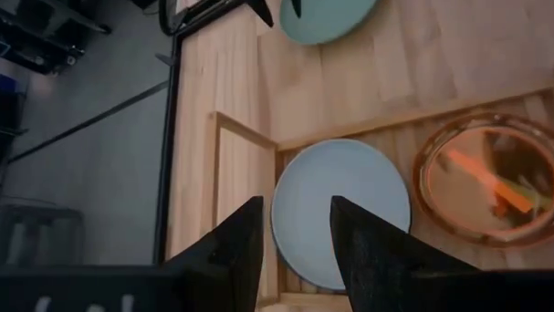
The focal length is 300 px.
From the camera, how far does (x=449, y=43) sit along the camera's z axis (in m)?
0.423

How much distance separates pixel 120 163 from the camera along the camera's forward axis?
2.288 m

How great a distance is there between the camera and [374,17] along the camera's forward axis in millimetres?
499

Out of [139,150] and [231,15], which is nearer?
[231,15]

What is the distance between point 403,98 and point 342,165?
0.443ft

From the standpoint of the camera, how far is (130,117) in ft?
7.844

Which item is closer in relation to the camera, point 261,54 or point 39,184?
point 261,54

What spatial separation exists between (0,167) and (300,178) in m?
4.474

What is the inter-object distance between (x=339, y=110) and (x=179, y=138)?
15.13 inches

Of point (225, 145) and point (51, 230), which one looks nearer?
point (225, 145)

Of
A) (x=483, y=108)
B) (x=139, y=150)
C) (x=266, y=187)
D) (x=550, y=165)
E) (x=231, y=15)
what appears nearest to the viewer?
(x=550, y=165)

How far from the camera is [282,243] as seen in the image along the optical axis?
0.429 m

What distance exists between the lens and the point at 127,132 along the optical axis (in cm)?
235.7

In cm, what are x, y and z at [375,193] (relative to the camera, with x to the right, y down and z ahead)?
(13.1, 5.1, 39.5)

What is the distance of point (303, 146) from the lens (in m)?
0.495

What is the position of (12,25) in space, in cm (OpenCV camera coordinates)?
(-259.6, -128.4, 286.4)

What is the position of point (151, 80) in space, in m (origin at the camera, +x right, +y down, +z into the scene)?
(-1.023, -0.610, 2.386)

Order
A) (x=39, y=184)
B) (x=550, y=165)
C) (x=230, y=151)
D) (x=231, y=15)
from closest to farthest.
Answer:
(x=550, y=165), (x=230, y=151), (x=231, y=15), (x=39, y=184)

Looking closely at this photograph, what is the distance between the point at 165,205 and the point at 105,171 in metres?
2.079

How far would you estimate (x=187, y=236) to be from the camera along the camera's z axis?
0.582 metres

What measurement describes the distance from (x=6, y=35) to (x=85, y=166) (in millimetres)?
1708

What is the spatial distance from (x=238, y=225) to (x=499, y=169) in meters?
0.381

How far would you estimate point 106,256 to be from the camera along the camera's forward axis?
2.065m
